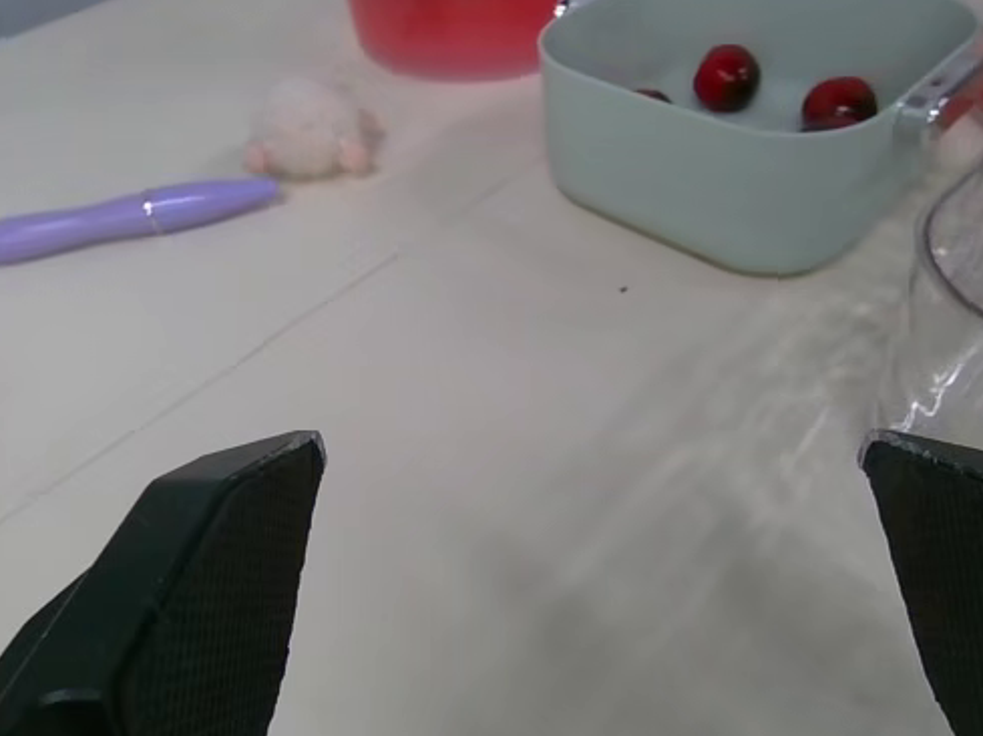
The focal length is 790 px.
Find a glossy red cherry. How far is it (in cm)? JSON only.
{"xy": [728, 77], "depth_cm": 37.1}
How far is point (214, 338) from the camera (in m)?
0.295
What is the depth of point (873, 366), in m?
0.258
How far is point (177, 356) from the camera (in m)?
0.289
